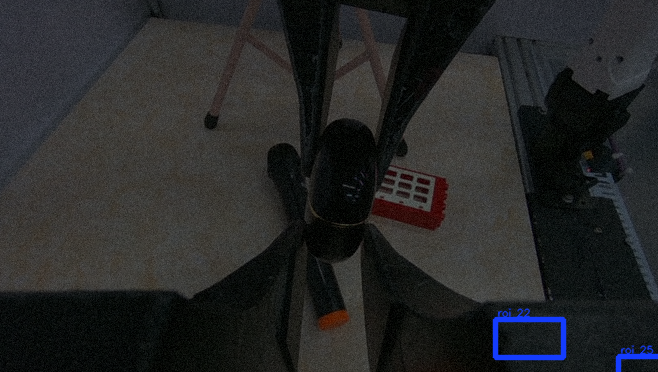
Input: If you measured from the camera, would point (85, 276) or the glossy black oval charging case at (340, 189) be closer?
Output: the glossy black oval charging case at (340, 189)
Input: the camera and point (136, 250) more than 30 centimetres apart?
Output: yes
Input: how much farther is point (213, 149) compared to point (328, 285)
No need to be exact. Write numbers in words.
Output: fifteen centimetres
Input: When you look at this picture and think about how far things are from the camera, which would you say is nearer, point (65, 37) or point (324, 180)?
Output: point (324, 180)
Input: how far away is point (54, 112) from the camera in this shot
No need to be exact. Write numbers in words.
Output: fifty-seven centimetres
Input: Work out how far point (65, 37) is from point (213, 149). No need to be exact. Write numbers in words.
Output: thirty-three centimetres
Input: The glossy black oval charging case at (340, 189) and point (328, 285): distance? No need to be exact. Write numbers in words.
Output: twenty-eight centimetres
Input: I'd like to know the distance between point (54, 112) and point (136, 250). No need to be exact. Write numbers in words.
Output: thirty-two centimetres
